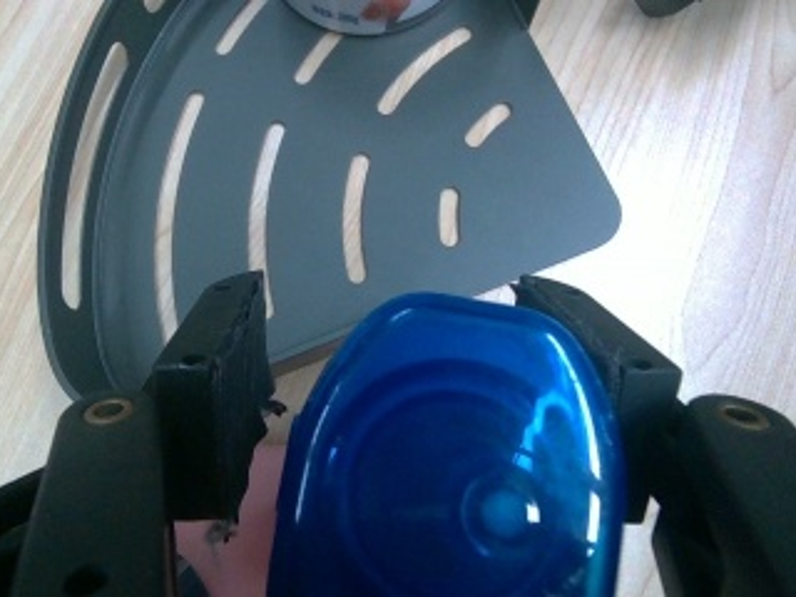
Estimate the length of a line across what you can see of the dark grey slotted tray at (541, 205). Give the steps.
Real size ≈ 21.6 cm
Edges: (43, 207), (573, 117)
Apparent size = √((573 - 43)² + (207 - 117)²) = 538 px
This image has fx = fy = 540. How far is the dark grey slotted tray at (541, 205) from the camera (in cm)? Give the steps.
Depth = focal length · real size / apparent size = 540 · 21.6 / 538 = 21.7 cm
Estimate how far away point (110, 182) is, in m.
0.235
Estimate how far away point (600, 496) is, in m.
0.069
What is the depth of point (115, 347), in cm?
22.2
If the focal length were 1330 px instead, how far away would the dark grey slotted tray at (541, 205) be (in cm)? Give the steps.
Depth = focal length · real size / apparent size = 1330 · 21.6 / 538 = 53.4 cm
